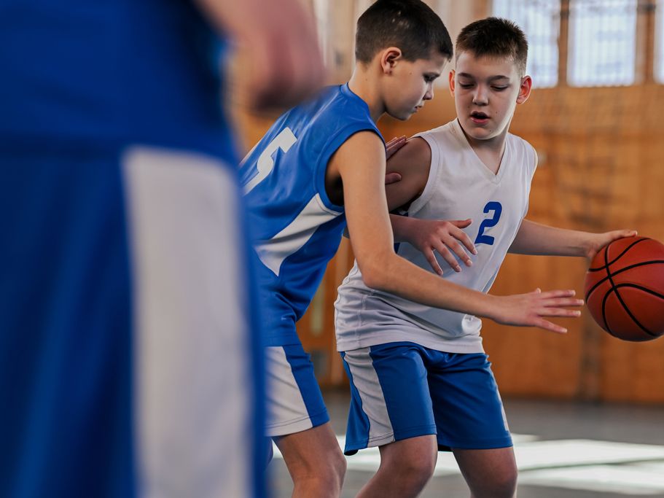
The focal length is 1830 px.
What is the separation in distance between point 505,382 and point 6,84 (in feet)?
59.9

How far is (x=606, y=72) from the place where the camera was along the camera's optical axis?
772 inches

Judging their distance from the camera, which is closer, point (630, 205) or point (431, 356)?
point (431, 356)

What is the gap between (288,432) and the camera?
16.2 ft

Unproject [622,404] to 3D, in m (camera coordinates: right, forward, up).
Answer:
(2.97, 18.77, -1.59)

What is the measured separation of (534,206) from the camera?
20.0m

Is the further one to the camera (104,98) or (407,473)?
(407,473)

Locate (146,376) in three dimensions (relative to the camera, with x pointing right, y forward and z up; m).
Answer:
(-0.19, 1.86, -0.13)

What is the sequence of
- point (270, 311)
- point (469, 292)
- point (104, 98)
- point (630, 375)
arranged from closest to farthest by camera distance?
1. point (104, 98)
2. point (469, 292)
3. point (270, 311)
4. point (630, 375)

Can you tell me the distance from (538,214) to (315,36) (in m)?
18.0

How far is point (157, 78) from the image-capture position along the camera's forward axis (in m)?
1.91

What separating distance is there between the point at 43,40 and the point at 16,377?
13.4 inches

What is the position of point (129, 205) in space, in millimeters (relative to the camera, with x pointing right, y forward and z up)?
(-207, 1871, 45)

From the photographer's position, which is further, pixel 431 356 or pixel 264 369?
pixel 431 356

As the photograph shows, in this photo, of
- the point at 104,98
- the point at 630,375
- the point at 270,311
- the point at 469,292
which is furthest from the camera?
the point at 630,375

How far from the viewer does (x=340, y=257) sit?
20078 millimetres

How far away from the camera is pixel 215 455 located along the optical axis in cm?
193

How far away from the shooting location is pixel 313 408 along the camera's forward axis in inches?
196

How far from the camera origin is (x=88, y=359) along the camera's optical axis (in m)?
1.83

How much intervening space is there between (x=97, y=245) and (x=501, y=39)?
172 inches

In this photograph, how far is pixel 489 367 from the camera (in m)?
6.14

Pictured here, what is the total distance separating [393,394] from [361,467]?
479 centimetres

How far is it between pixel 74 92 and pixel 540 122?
18146 mm
